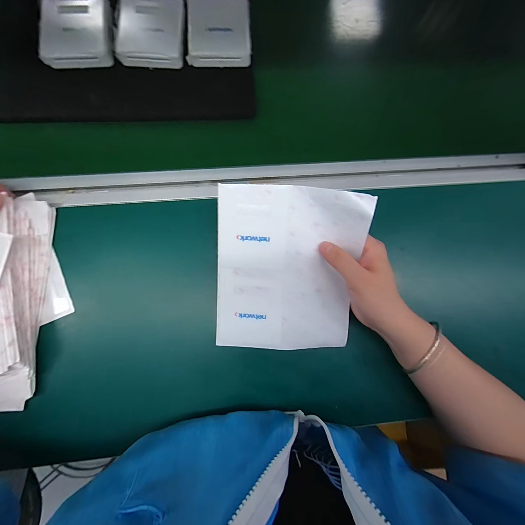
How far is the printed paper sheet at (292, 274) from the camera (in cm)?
26.7
